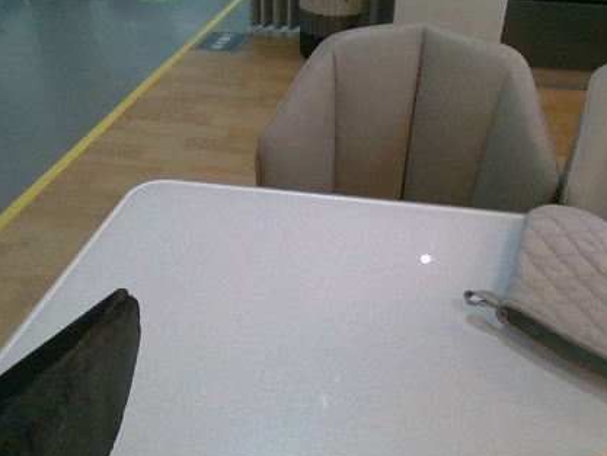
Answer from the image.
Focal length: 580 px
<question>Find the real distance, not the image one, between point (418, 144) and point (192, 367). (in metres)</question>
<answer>0.530 m.</answer>
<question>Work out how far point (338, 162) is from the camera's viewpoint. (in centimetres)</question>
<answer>93.4 cm.</answer>
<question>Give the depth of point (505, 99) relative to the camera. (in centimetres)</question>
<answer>84.1 cm.</answer>
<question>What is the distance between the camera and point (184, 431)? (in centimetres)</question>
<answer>49.2 cm.</answer>
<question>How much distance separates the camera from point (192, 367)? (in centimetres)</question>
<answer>54.9 cm.</answer>
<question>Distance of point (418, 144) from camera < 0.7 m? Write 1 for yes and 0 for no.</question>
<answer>0</answer>
